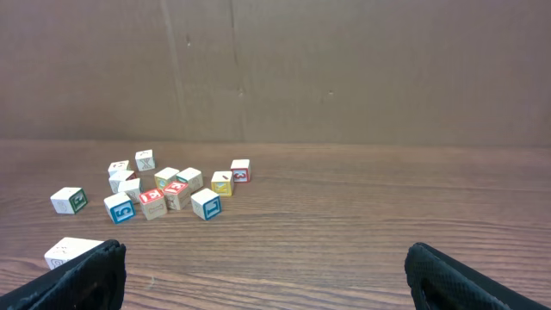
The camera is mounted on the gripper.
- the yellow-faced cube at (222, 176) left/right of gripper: left
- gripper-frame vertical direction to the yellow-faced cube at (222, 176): down
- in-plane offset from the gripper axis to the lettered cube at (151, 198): left 17.8 cm, then down 15.5 cm
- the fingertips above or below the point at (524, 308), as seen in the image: above
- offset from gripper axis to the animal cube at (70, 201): left 30.9 cm, then down 16.8 cm
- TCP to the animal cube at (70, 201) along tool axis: 27.7 cm
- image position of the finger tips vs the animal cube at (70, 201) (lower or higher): lower
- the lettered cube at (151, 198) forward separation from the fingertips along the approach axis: 26.8 cm
